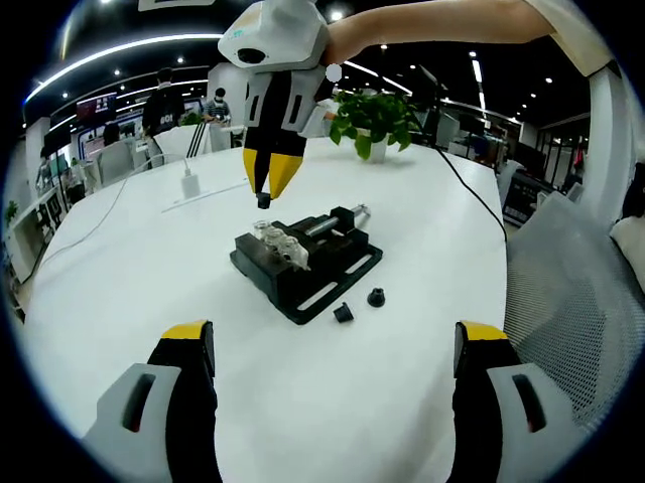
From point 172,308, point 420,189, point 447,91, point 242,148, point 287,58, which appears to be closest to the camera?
point 287,58

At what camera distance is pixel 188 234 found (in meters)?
0.29

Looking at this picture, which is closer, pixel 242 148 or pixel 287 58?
pixel 287 58

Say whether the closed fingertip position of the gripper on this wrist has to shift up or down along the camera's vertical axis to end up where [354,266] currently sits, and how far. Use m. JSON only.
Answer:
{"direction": "up", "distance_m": 0.021}

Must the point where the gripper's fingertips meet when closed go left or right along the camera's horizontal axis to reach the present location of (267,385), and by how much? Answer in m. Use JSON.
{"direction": "left", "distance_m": 0.051}

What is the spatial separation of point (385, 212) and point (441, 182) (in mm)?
420

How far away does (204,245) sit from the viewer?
271 mm

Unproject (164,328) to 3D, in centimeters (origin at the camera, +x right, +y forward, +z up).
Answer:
(-16.4, 14.8, -9.2)

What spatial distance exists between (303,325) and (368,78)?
6133 millimetres

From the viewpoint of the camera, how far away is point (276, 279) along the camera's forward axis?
17.6cm

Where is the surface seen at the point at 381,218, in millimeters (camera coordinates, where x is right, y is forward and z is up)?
(91, 375, 30)

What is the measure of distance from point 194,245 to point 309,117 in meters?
0.24

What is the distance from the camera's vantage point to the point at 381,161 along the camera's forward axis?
0.80 m

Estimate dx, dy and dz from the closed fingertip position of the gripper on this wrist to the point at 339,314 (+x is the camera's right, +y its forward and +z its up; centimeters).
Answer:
(0.4, 6.9, -1.3)

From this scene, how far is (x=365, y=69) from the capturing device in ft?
13.74

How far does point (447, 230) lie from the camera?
1.172 feet

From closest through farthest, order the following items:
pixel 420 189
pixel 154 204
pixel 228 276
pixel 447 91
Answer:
pixel 228 276 → pixel 154 204 → pixel 420 189 → pixel 447 91

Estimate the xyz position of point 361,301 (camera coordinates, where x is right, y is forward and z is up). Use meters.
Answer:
(0.032, 0.211, -0.068)

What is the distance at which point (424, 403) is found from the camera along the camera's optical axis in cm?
11.6

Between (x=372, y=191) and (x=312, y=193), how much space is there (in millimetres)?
144

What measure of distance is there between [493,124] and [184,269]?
6513 millimetres

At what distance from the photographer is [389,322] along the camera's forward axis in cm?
18.9

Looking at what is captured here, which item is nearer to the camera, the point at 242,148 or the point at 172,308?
the point at 172,308

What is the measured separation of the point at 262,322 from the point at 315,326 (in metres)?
0.05

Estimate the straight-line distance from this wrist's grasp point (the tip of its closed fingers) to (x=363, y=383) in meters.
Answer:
0.06

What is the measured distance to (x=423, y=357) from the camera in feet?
0.50

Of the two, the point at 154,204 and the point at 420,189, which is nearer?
the point at 154,204
